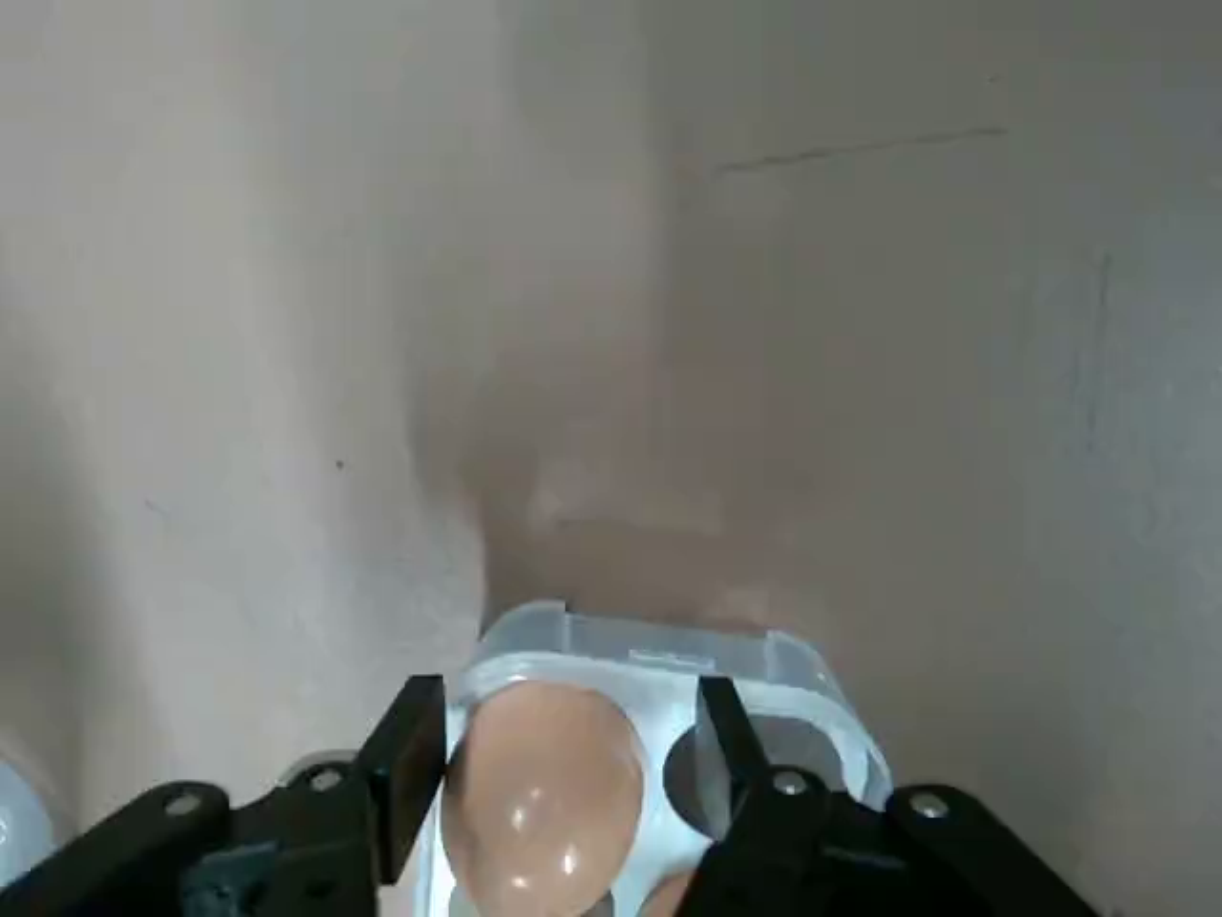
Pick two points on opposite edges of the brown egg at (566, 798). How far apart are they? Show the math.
Real span ≈ 3.8 cm
Edges: (443, 798), (642, 798)
Span in pixels = 642 − 443 = 199 px
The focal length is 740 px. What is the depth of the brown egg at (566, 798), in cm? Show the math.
Distance from the camera = focal length × real span ÷ span in pixels = 740 × 3.8 ÷ 199 = 14.1 cm
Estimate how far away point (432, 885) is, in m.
0.178
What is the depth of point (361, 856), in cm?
8.4
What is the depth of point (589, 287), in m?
0.173
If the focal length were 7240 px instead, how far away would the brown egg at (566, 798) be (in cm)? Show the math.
Distance from the camera = focal length × real span ÷ span in pixels = 7240 × 3.8 ÷ 199 = 138.3 cm
